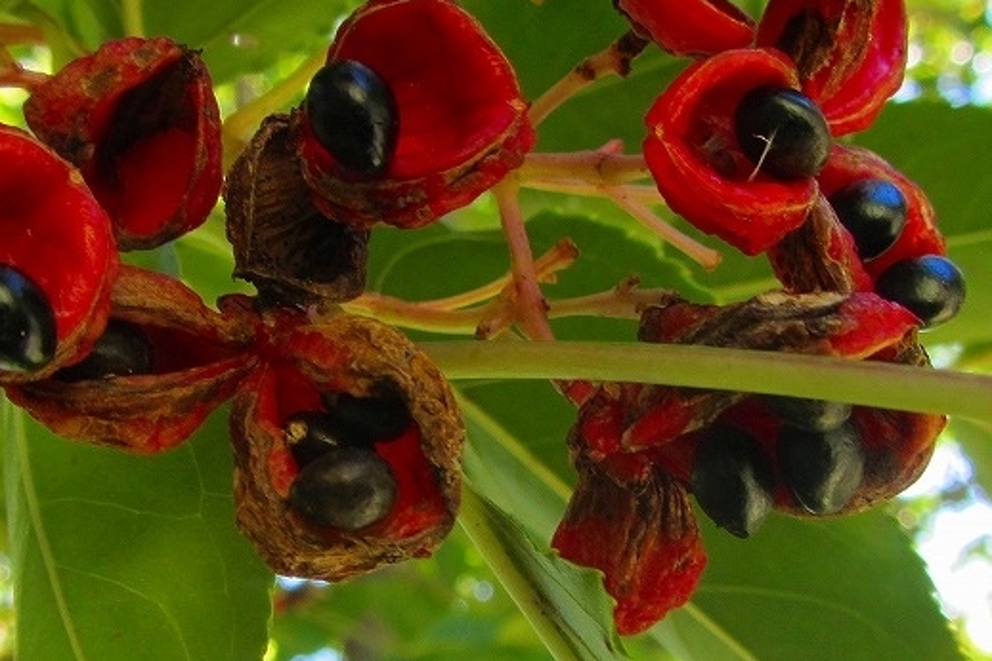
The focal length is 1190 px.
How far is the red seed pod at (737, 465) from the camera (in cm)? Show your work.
Edges: (556, 527), (918, 327)
Physical size ≈ 2.1 cm
Size in the image = sqrt((918 - 556)^2 + (527 - 327)^2) = 414 px
Distance = focal length * physical size / size in the image = 1190 * 2.1 / 414 = 6.0 cm
